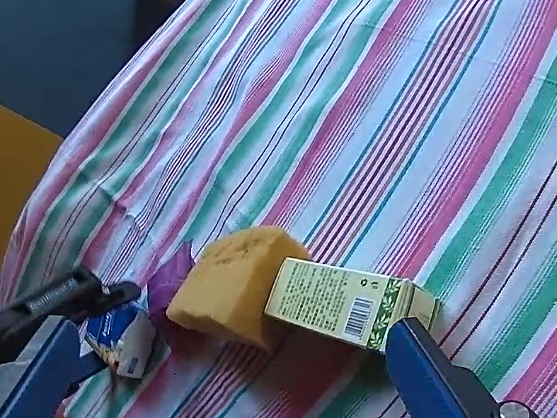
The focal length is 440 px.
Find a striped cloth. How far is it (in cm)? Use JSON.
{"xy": [500, 66], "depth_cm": 18.4}
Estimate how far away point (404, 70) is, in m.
0.23
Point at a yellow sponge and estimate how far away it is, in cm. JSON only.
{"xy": [221, 299], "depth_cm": 20.9}
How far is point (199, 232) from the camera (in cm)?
32.0
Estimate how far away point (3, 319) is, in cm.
21.0
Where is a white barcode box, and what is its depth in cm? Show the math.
Location: (350, 305)
Endpoints: (344, 341), (360, 270)
Span in pixels = √((360 - 344)² + (341 - 270)²) = 73 px
Actual span ≈ 2.9 cm
Depth = focal length · actual span / span in pixels = 440 · 2.9 / 73 = 17.5 cm
